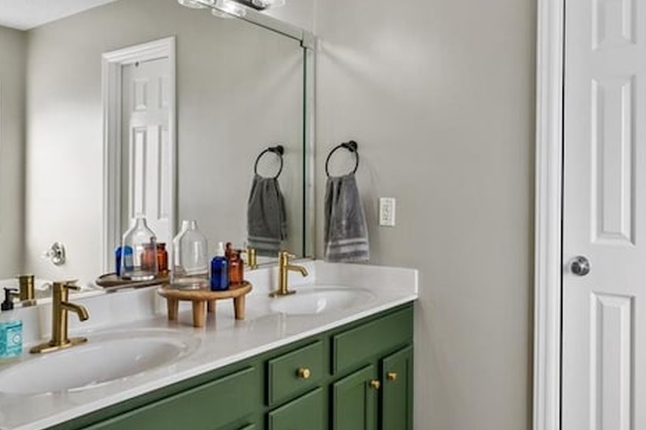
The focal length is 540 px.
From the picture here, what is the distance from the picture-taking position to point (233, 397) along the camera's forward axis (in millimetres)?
1466

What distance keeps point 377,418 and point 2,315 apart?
132 centimetres

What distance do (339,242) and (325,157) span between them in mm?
454

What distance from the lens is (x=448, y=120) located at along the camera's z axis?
216 centimetres

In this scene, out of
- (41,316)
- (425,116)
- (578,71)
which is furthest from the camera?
(425,116)

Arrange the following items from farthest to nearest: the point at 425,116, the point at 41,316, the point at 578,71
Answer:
the point at 425,116
the point at 578,71
the point at 41,316

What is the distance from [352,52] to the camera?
2.43m

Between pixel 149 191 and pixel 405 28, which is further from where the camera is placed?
pixel 405 28

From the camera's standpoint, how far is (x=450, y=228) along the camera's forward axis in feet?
7.14

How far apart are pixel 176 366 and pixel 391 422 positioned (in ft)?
3.72

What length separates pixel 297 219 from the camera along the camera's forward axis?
8.31ft

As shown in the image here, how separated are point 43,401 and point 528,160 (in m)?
1.68

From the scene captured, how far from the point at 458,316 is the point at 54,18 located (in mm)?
1764

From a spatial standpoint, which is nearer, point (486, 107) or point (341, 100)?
point (486, 107)

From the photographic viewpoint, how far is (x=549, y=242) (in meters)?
1.92

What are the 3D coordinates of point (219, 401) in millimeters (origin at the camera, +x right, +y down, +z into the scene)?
(-265, 480, 1427)

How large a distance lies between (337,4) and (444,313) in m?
1.48

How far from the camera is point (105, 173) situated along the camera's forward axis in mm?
1783

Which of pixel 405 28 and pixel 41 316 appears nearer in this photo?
pixel 41 316

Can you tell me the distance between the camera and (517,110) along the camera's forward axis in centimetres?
199

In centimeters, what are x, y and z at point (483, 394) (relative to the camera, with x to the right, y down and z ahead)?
(64, 71, 211)

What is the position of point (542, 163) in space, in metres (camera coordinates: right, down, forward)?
(0.81, -0.19, 1.92)

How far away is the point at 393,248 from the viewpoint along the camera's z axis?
7.65 ft
